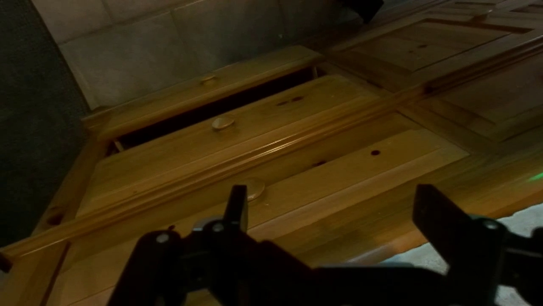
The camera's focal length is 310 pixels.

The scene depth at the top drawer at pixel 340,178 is 39 centimetres.
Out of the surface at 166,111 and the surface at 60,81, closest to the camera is the surface at 166,111.
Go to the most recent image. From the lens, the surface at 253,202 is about 39 centimetres away.
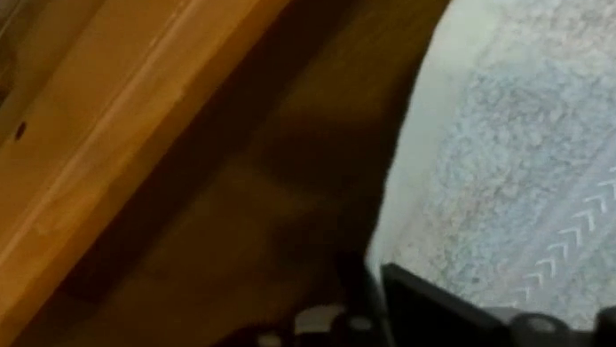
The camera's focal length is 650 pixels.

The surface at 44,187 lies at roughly 26 centimetres from the camera.
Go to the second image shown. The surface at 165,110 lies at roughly 23 centimetres from the camera.
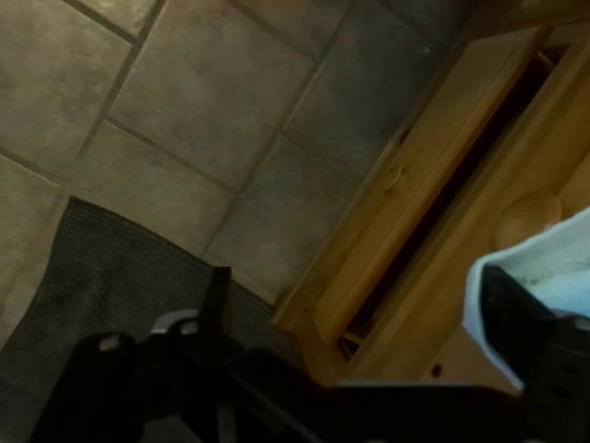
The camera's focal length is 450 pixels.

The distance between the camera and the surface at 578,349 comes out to 11 centimetres.
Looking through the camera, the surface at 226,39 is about 84 centimetres away.
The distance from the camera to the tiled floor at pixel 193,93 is 86 centimetres.
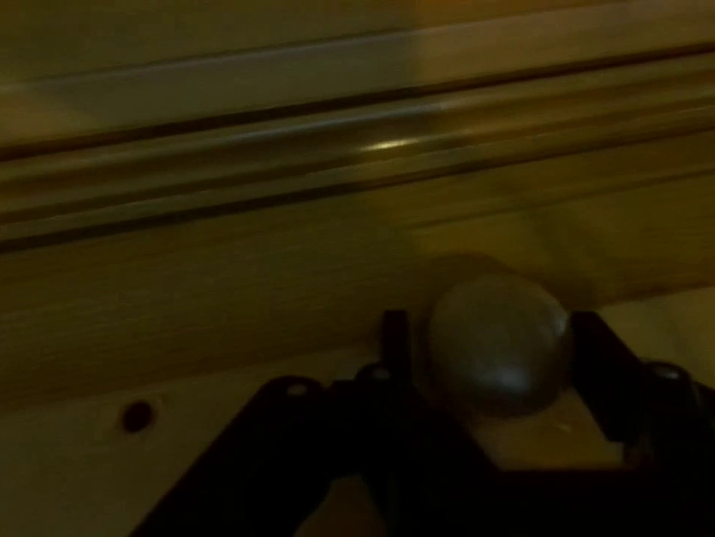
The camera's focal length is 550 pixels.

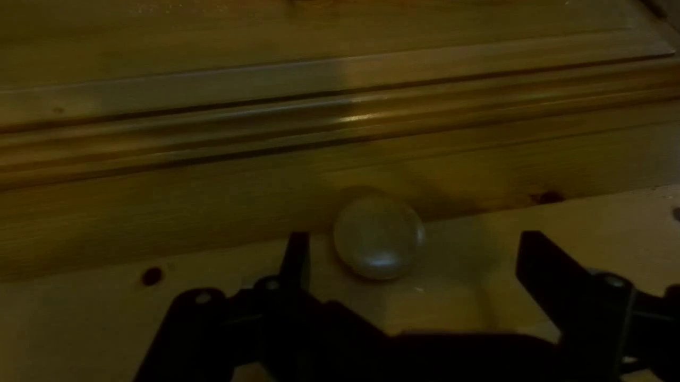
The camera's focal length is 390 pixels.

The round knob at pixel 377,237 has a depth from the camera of 19 centimetres.
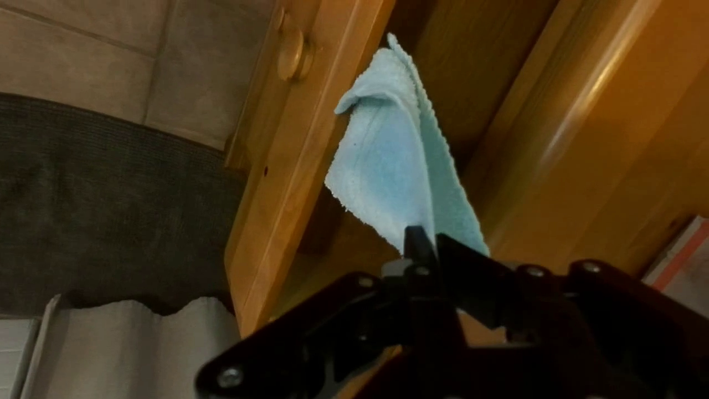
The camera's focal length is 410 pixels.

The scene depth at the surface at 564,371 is 8 centimetres.
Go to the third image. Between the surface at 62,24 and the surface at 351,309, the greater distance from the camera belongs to the surface at 62,24.
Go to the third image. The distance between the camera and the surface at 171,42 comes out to 83 centimetres.
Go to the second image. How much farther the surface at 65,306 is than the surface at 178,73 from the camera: 20 centimetres.
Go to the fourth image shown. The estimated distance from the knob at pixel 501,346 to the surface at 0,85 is 21 centimetres.
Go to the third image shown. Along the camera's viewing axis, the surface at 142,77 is 83 centimetres out.
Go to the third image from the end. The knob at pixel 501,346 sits 15 centimetres from the camera.
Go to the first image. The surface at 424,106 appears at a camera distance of 48 centimetres.
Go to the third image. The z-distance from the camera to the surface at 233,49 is 85 centimetres.
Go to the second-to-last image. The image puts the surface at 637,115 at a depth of 27 centimetres.
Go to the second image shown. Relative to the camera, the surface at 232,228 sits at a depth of 47 centimetres.
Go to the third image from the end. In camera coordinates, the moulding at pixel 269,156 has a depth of 21 centimetres.
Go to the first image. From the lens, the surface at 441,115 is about 45 centimetres away.
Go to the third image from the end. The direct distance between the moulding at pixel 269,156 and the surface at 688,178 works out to 16 centimetres.
